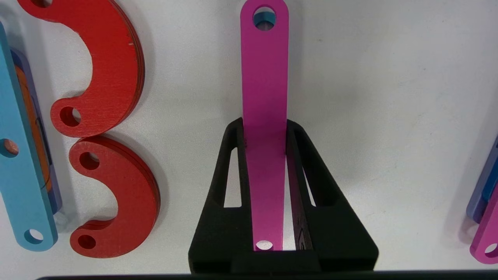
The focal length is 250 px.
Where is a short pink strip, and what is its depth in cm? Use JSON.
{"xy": [264, 97], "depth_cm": 10.5}
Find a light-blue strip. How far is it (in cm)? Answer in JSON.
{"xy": [21, 163], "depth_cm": 11.9}
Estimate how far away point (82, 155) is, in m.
0.123
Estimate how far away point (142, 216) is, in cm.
13.3
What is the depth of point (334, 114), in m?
0.124
